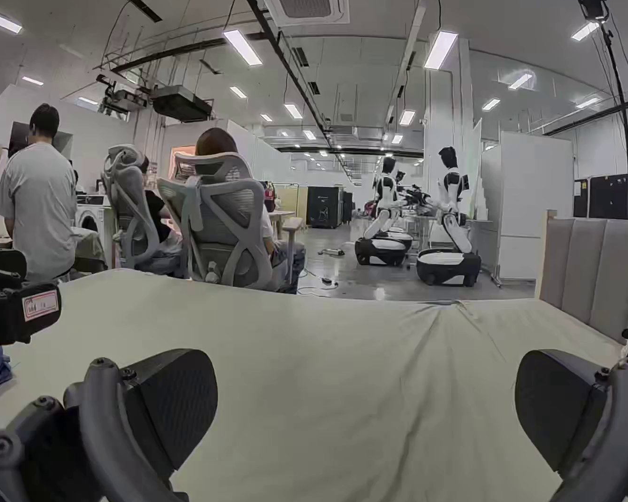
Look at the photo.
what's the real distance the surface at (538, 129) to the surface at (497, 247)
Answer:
580.8 cm or so.
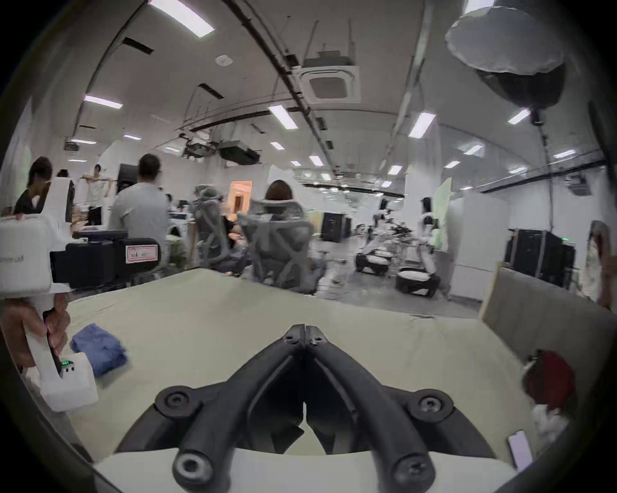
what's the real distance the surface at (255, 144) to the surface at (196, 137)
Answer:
248.8 cm or so.
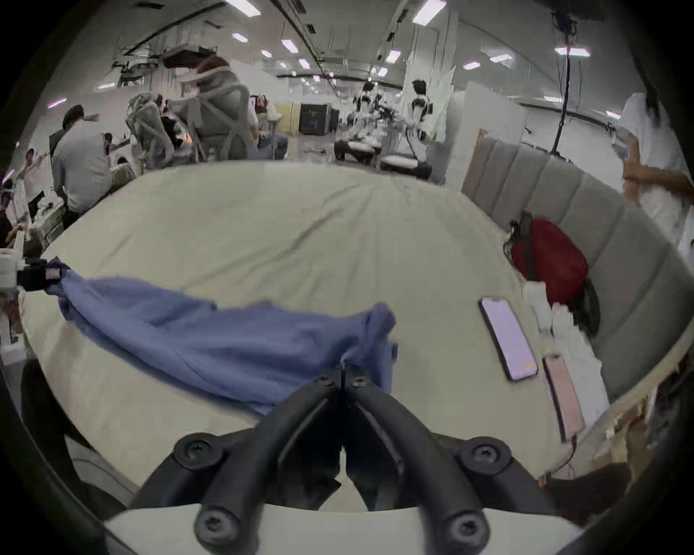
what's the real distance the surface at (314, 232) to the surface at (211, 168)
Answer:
82.4 cm or so.
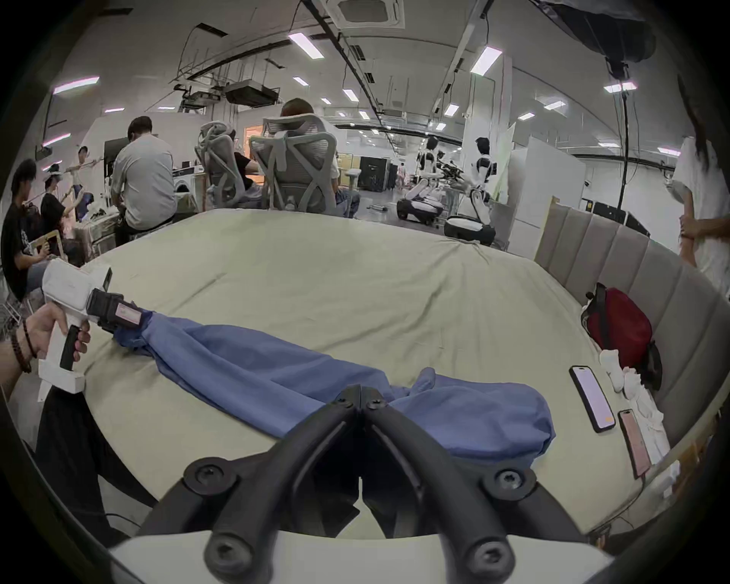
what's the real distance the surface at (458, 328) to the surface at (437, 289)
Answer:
14.6 cm or so.
